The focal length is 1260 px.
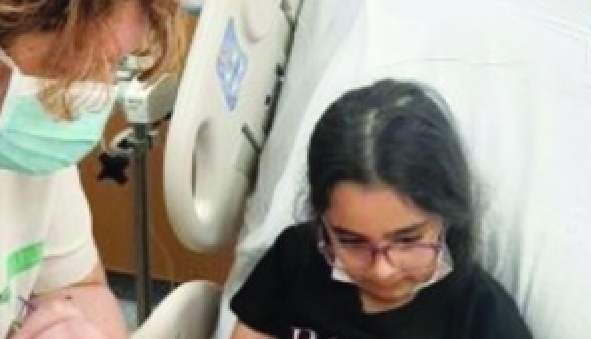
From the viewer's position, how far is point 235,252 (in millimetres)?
1807

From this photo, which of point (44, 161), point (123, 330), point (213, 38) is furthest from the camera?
point (213, 38)

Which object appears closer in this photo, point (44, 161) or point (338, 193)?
point (44, 161)

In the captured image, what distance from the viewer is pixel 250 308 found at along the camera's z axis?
5.11 feet

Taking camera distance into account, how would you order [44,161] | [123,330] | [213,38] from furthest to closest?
[213,38]
[123,330]
[44,161]

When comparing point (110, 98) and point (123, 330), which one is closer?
point (110, 98)

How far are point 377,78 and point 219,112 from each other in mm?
222

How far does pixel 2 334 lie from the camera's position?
1.24m

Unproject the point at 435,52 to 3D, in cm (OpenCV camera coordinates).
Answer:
(19, -16, 171)

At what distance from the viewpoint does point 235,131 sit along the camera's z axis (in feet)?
5.92

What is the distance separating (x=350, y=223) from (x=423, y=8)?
0.43 metres

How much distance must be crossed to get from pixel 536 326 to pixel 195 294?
0.45 metres

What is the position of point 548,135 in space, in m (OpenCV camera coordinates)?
(0.32, -0.04, 1.63)

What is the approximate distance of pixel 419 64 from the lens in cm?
169

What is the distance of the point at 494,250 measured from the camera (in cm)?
154

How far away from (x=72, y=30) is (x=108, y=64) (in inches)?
2.1

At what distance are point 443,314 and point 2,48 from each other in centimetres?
65

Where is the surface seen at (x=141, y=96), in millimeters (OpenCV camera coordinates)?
(-200, -95, 1641)

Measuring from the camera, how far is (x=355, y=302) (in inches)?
58.3

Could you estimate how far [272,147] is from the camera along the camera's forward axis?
1.85 meters

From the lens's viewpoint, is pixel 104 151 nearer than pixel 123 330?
No

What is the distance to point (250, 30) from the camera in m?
1.80

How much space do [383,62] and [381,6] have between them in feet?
0.44
